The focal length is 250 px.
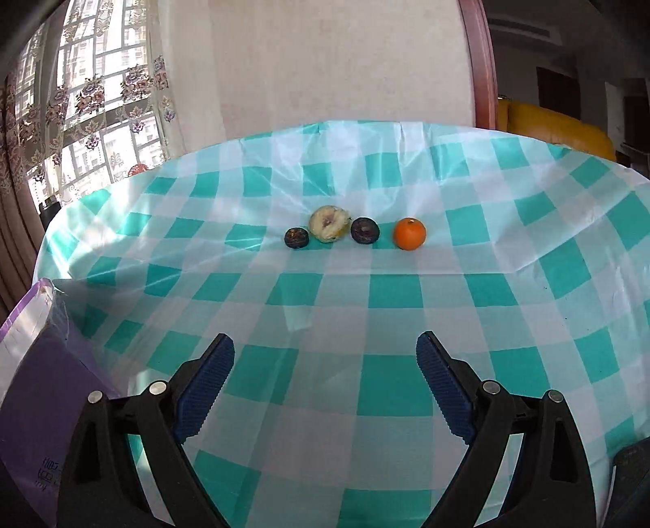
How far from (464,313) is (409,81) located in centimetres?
69.9

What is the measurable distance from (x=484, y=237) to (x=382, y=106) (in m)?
0.593

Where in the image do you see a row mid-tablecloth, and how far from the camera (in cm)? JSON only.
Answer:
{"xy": [389, 308], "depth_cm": 24.6}

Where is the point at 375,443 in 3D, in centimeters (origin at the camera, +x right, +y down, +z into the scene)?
(3.3, 12.0, 14.0)

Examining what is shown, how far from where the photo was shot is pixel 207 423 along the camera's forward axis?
0.160 m

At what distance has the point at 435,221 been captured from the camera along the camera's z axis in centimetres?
33.4

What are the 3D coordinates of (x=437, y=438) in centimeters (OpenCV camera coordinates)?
(7.7, 11.8, 13.3)

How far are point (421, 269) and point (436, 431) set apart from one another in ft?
0.633

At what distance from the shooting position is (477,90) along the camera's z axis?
460 mm

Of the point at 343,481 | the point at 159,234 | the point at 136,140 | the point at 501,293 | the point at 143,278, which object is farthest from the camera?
the point at 136,140

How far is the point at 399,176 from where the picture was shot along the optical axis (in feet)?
1.200

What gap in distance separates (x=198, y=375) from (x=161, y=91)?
50.05 inches

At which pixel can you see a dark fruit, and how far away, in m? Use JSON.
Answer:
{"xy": [296, 238], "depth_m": 0.362}

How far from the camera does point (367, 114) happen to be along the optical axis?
700 millimetres

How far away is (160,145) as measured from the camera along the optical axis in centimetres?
104.6

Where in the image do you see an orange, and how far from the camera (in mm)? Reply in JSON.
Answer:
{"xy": [409, 233], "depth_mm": 311}

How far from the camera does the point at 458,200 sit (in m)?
0.326

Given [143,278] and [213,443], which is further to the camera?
[143,278]

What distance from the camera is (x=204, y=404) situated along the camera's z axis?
7.5 centimetres

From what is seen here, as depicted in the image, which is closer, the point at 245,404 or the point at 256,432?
the point at 256,432

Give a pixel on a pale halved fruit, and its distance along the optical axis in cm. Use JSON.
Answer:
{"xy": [328, 229], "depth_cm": 35.8}
